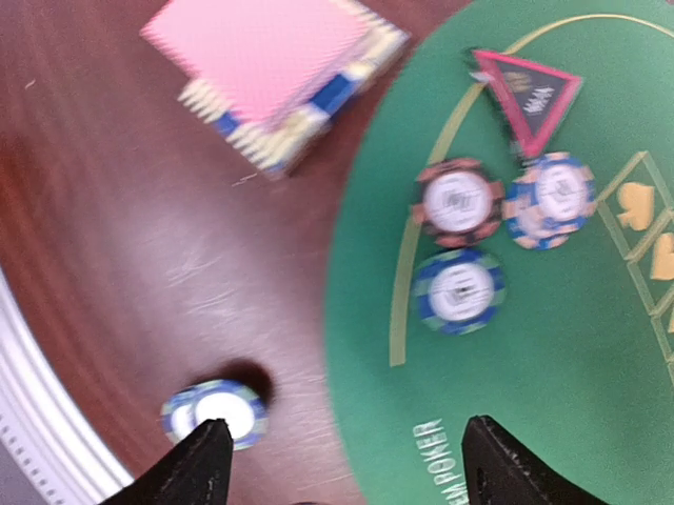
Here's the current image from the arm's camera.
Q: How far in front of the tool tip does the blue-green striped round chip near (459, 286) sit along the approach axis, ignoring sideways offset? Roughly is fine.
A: 0.07 metres.
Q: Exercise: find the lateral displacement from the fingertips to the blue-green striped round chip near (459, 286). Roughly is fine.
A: 0.05 metres to the right.
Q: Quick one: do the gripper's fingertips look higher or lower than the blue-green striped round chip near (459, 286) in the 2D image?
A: Lower.
